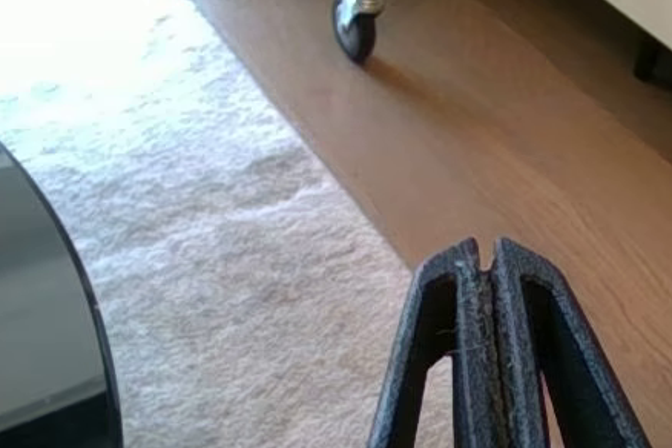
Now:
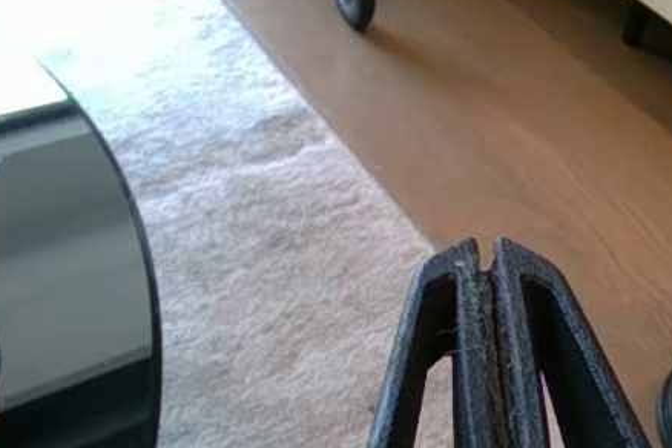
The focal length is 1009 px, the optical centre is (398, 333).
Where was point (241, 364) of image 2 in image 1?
[230, 431]
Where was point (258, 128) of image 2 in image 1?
[251, 169]
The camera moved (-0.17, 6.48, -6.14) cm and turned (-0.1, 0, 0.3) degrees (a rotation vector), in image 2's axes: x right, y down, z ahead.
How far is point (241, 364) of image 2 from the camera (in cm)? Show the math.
In image 1: (230, 431)
Lens distortion: small
Corrected for the turn = (230, 431) rotated by (0.1, 0, -0.3) degrees = (231, 430)
Parallax in y = 430 − 364 = 66 px
Pixels from centre = 430 − 333 = 97 px
Depth = (focal length × move down − pixels from centre × move ahead) ÷ parallax = (1009 × 6.48 − 97 × (-6.14)) ÷ 66 = (6538.32 − (-595.58)) ÷ 66 = 7133.9 ÷ 66 = 108.1 cm
